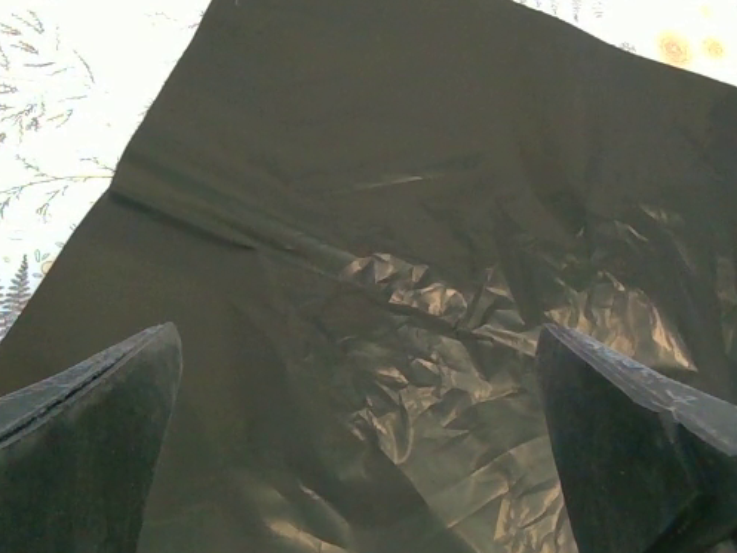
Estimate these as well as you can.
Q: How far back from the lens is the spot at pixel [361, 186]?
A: 417 mm.
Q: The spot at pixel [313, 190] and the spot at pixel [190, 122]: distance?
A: 89 mm.
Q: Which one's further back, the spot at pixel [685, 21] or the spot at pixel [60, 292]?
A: The spot at pixel [685, 21].
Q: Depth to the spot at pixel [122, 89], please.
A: 400 mm.
